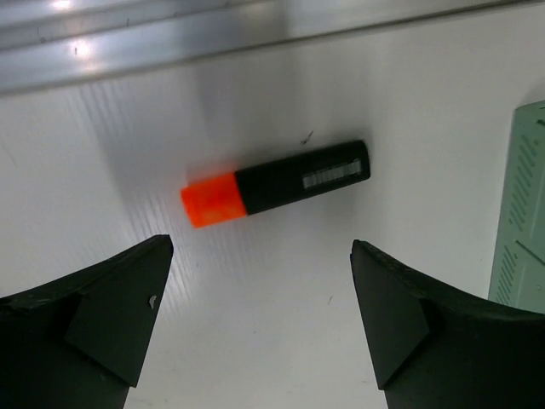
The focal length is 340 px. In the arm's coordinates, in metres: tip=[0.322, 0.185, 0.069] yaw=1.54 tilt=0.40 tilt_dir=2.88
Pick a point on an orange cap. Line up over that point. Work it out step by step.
Orange cap: pixel (213, 200)
Spot straight below the gripper: (255, 203)
Error right in the image ≈ -0.023 m
Error up in the image ≈ 0.001 m
Image right, in the arm's axes = (cos(yaw), sin(yaw)) = (cos(1.54), sin(1.54)) = (0.031, 1.000)
Image up, in the arm's axes = (-sin(yaw), cos(yaw)) = (-1.000, 0.031)
Move = error right · image right + error up · image up = -0.023 · (0.031, 1.000) + 0.001 · (-1.000, 0.031) = (-0.002, -0.023) m
New position = tip + move = (0.322, 0.185) + (-0.002, -0.023) = (0.320, 0.162) m
Length of the move = √((-0.002)² + (-0.023)²) = 0.023 m
Lined up before moving (within 0.02 m)? 0.023 ≥ 0.02, so no
